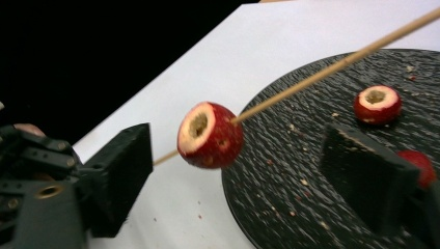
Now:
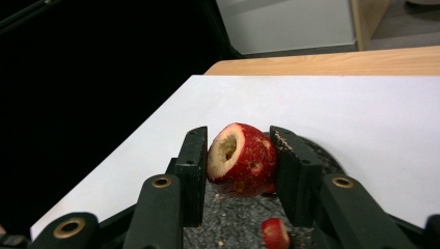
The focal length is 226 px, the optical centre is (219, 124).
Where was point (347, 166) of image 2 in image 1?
out of view
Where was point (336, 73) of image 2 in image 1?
out of view
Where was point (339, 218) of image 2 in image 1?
on the gripper
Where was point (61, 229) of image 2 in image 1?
on the gripper
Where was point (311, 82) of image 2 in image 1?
out of view
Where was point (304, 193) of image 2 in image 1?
on the gripper
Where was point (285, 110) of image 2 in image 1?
[388, 30]
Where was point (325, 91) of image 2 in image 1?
out of view
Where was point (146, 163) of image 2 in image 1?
[189, 94]
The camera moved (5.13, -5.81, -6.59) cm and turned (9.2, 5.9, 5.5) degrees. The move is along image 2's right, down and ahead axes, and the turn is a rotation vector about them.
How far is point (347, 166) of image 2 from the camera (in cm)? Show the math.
Same point in image 1: out of view, so can't triangulate
Depth by eye ≈ 24.2 cm
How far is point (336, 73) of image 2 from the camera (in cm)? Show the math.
Same point in image 1: out of view, so can't triangulate
Depth by eye ≈ 37.9 cm
